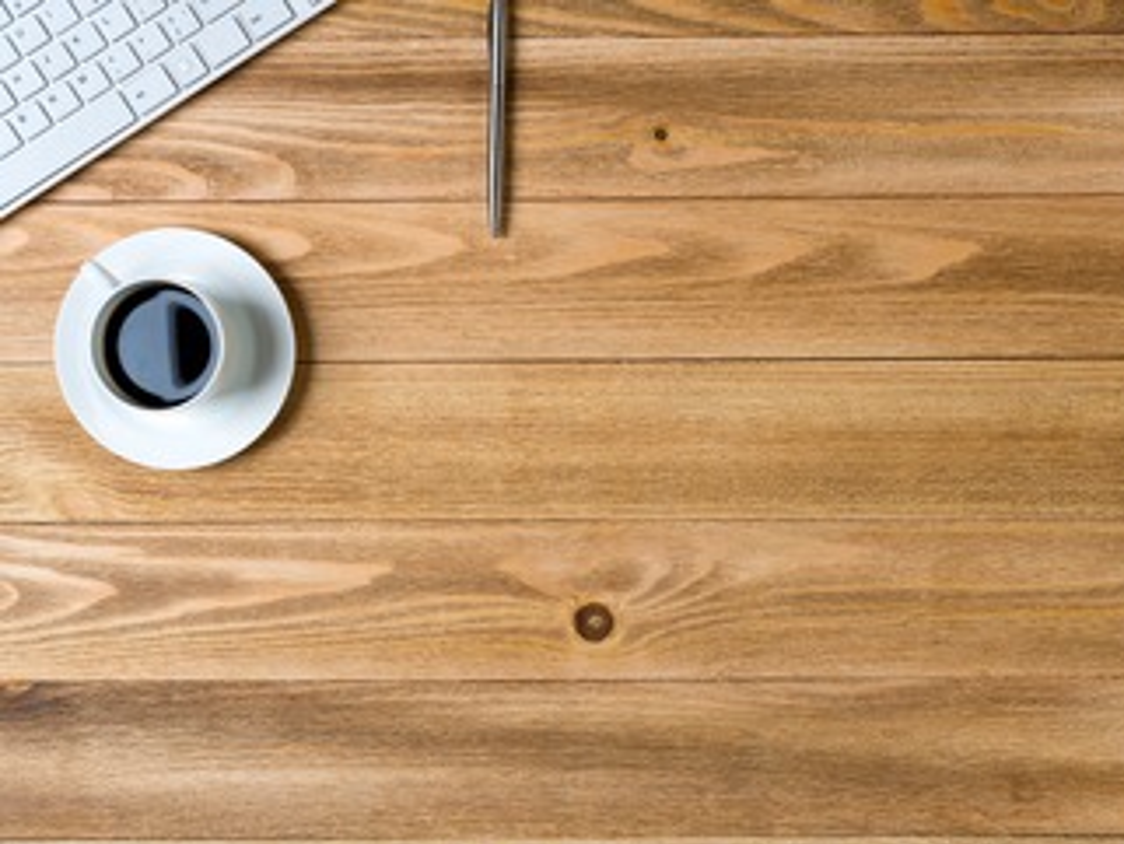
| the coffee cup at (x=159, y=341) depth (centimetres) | 155 |
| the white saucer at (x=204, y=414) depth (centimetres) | 158 |
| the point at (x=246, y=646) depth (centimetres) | 161 |
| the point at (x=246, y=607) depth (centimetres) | 161 |
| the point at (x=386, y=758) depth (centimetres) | 161 |
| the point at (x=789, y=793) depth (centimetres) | 161 |
